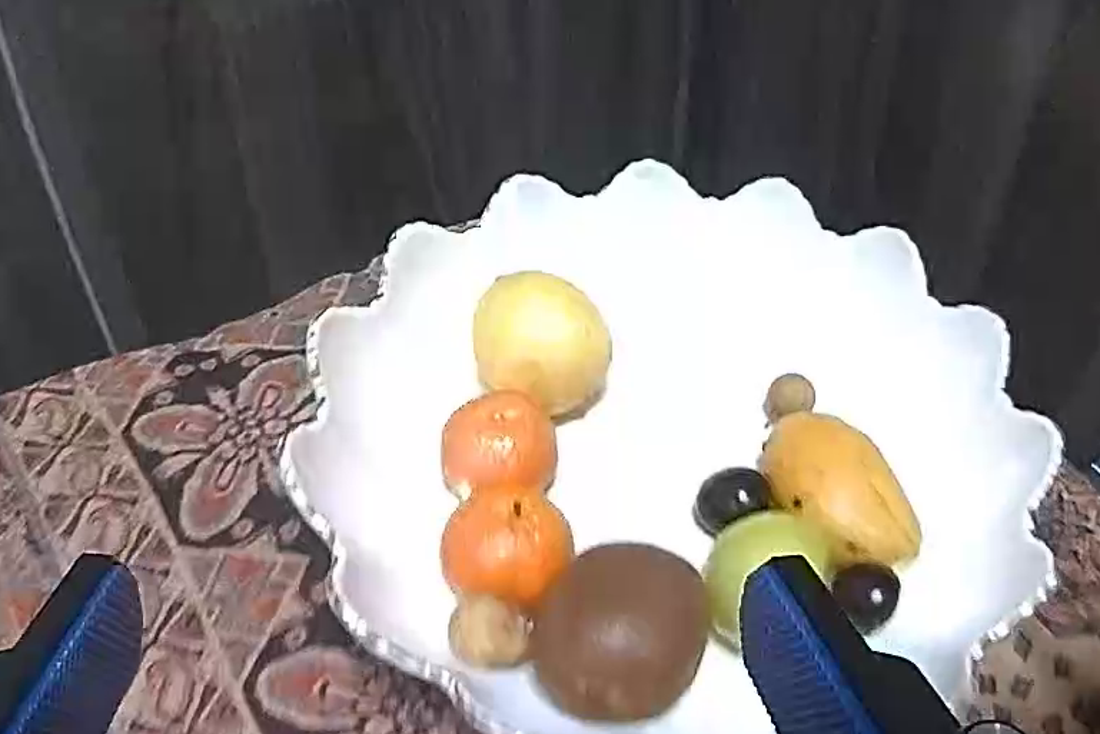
In image terms, which way, right or left, should the gripper shift to go from the lemon over to the yellow mango?
right
Which half of the photo could be discarded by mistake without losing the yellow mango, right or left?
left
